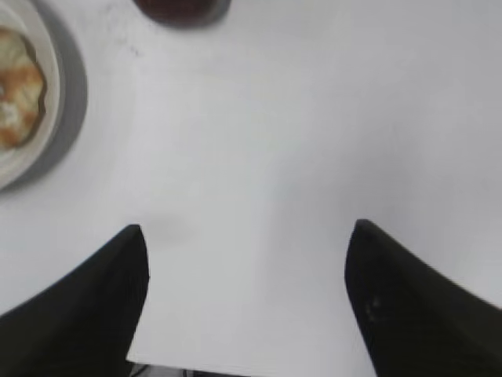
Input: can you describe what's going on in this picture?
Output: it's a slightly blurry view looking down at a mostly empty white surface. there's a pale round dish with something golden-brown and whitish on it at the left, and part of a dark reddish-brown object at the top. two dark gripper fingers stick in from the bottom corners.
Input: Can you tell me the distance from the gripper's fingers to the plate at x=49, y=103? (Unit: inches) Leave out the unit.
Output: 10.6
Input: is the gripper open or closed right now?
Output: it's open
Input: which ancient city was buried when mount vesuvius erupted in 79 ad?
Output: pompeii was buried by the eruption, along with nearby towns like herculaneum.
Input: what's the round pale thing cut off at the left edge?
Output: a plate or shallow bowl
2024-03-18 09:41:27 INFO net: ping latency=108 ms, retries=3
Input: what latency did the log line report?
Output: 108 ms
